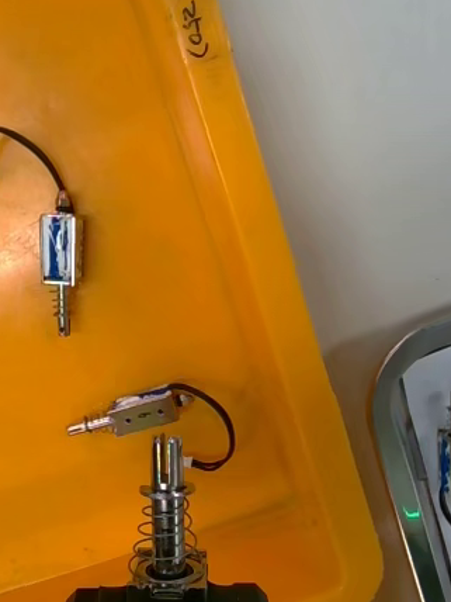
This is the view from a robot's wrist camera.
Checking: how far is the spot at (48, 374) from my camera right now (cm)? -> The spot at (48, 374) sits about 25.2 centimeters away.
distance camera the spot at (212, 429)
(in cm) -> Its depth is about 26.6 centimeters.
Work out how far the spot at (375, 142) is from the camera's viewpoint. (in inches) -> It's 10.1 inches away.
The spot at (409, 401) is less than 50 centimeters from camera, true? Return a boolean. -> True
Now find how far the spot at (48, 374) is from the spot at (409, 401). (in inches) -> Looks like 6.9 inches.
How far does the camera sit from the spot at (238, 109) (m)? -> That's 0.182 meters.
